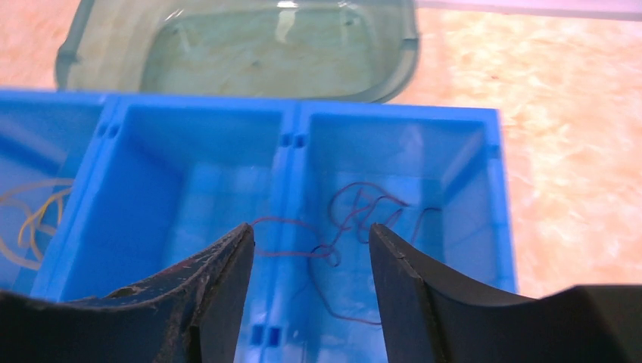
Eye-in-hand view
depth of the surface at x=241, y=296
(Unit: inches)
4.8

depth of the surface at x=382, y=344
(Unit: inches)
11.5

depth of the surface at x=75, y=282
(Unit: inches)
9.0

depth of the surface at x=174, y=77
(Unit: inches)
16.5

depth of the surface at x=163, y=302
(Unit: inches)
2.5

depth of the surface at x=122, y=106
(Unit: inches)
10.6

